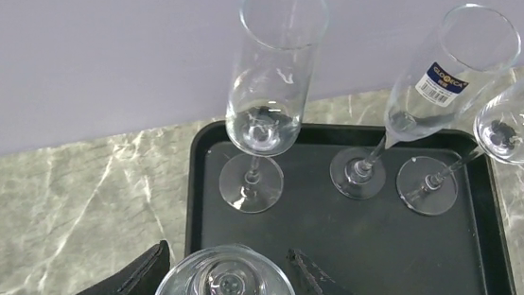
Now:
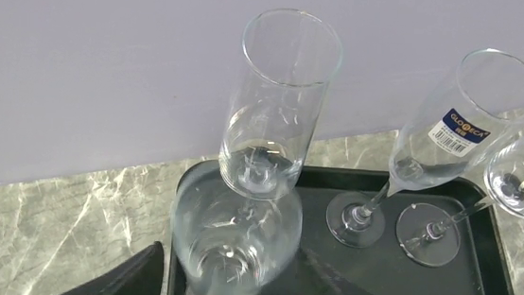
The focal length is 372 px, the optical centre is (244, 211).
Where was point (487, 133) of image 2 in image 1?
[466, 84]
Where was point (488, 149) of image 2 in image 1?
[474, 100]
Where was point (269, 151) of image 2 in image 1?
[270, 110]
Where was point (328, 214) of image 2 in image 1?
[332, 169]
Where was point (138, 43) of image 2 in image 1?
[150, 12]
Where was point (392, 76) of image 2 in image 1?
[391, 32]
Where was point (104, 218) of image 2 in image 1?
[125, 178]
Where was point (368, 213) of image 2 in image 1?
[369, 166]
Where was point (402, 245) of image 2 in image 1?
[402, 197]
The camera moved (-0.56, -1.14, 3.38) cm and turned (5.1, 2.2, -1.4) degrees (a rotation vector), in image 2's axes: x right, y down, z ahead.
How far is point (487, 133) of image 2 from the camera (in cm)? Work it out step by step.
In image 1: (466, 84)
Lens distortion: small
Corrected for the turn = (466, 84) rotated by (-5.1, -2.2, 1.4) degrees = (444, 127)
Disparity in x = 444 - 487 = -43 px
Pixels from centre = 444 - 244 = 200 px
Depth = (focal length * move right - pixels from centre * move ahead) / disparity = (372 * (-0.56) - 200 * 3.38) / (-43) = (-208.32 - 676) / (-43) = -884.32 / (-43) = 20.6 cm
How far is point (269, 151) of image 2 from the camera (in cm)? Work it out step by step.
In image 1: (270, 110)
Lens distortion: small
Corrected for the turn = (270, 110) rotated by (-5.1, -2.2, 1.4) degrees = (257, 145)
Disparity in x = 257 - 269 = -12 px
Pixels from centre = 257 - 244 = 13 px
Depth = (focal length * move right - pixels from centre * move ahead) / disparity = (372 * (-0.56) - 13 * 3.38) / (-12) = (-208.32 - 43.94) / (-12) = -252.26 / (-12) = 21.0 cm
